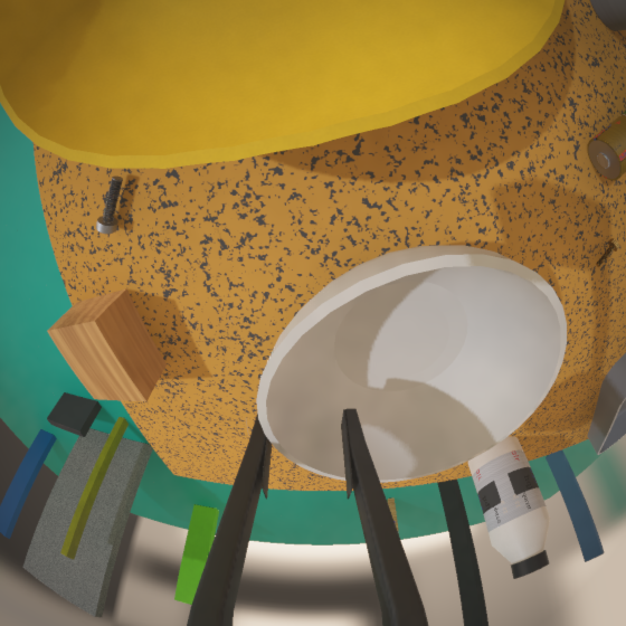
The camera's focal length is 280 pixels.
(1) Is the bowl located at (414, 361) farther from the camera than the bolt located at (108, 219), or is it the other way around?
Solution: The bowl
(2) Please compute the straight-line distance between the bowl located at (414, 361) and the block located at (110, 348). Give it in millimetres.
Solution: 138 millimetres
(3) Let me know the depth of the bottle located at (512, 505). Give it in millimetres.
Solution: 135 millimetres
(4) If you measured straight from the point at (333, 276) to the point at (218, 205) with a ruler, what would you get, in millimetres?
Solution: 52 millimetres
